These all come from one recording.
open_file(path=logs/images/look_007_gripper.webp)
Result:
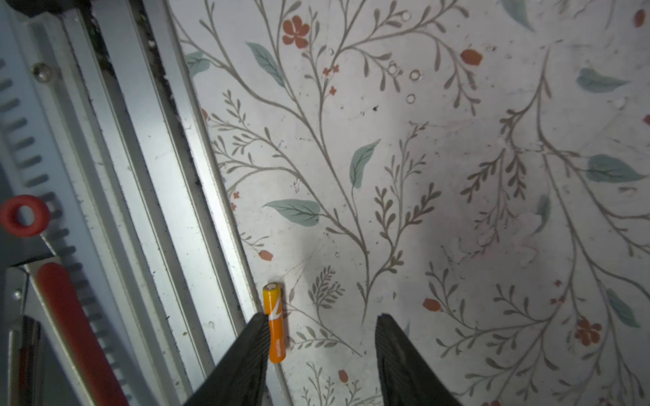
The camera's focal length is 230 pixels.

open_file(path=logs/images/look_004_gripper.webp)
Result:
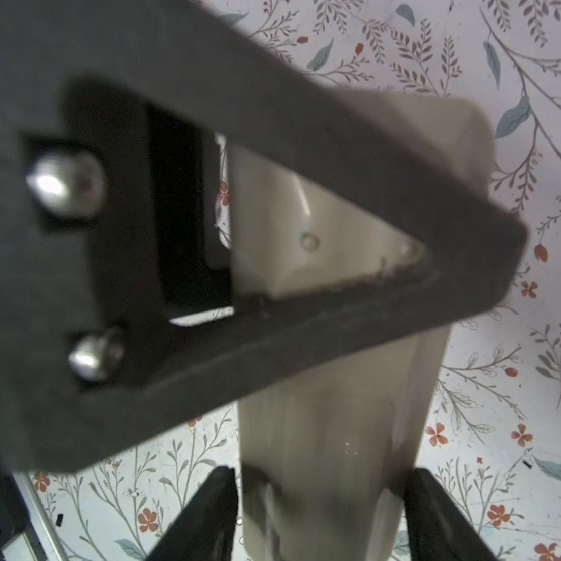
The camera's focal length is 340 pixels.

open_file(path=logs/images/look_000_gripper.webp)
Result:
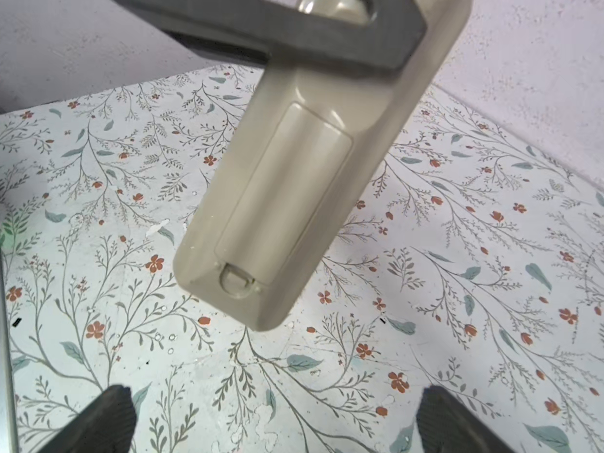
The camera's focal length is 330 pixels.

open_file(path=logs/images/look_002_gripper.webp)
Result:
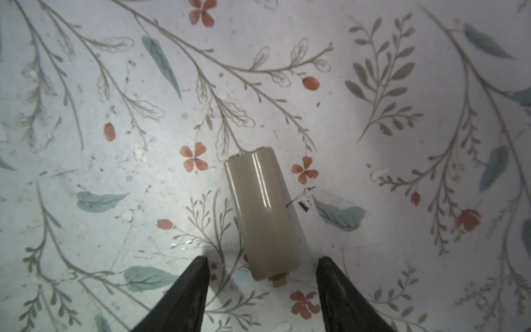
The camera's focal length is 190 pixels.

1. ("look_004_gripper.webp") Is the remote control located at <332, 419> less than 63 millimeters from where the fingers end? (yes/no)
yes
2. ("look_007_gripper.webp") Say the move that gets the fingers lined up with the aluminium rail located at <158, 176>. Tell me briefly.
Jog 99 millimeters to the left and 36 millimeters up.
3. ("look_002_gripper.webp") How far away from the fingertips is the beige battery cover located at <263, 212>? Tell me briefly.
About 29 millimeters from the beige battery cover located at <263, 212>.
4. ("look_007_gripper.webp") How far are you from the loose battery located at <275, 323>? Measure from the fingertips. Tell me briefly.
That's about 56 millimeters.
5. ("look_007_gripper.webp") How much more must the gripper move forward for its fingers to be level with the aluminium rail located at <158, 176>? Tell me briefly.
69 millimeters or so.
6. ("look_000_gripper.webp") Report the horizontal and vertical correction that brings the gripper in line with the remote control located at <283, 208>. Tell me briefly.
About 4 millimeters to the right and 42 millimeters up.
